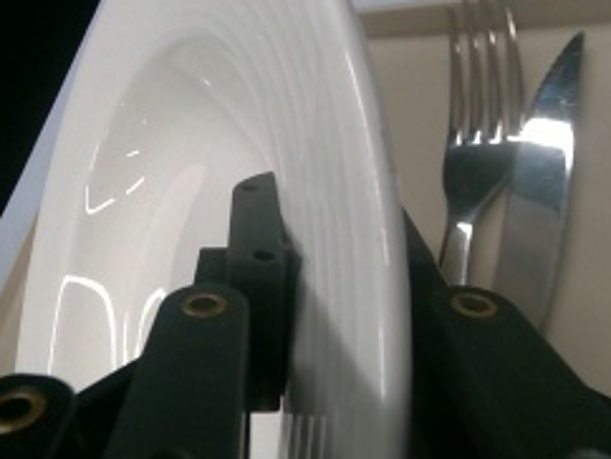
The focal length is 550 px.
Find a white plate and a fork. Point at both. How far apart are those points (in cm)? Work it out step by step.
White plate: at (203, 23), depth: about 13.6 cm
Fork: at (486, 102), depth: about 16.9 cm
Gap across the image: about 8.5 cm
Depth gap = 16.9 - 13.6 = 3.3 cm
Straight-line distance = sqrt(gap across the image^2 + depth gap^2) = sqrt(8.5^2 + 3.3^2) = 9.1 cm
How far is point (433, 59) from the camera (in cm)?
19.1
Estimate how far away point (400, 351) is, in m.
0.063
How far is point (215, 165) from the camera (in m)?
0.164
